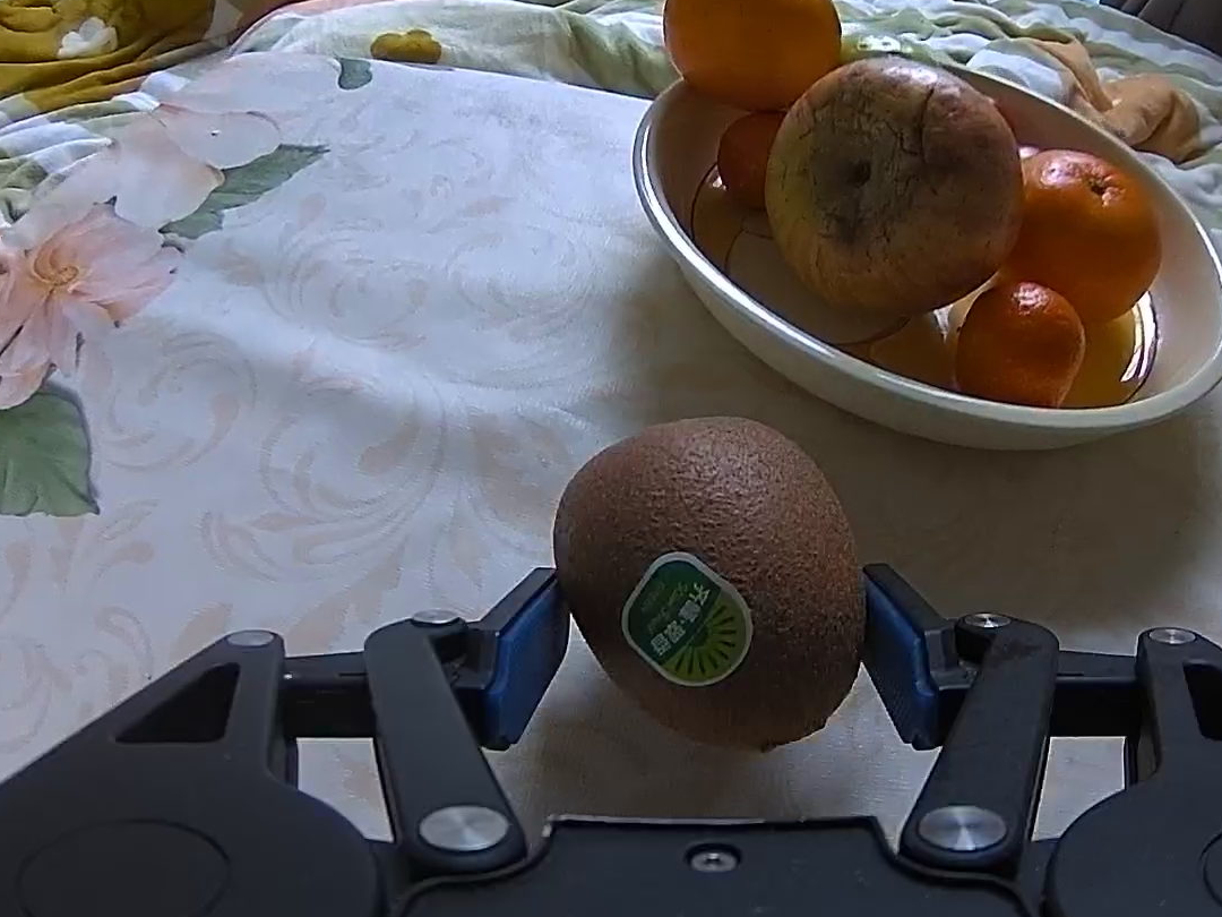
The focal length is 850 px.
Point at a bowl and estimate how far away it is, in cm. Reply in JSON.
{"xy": [940, 396], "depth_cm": 18.3}
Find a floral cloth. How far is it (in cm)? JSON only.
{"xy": [318, 328], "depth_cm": 22.3}
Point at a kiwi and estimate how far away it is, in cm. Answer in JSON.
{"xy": [711, 580], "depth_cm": 11.9}
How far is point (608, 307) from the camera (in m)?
0.24
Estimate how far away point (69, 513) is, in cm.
16.9
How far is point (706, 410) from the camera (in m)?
0.22
